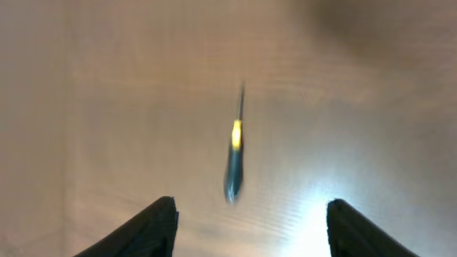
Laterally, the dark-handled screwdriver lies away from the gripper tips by 2 centimeters left.
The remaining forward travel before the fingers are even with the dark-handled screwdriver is 19 centimeters.
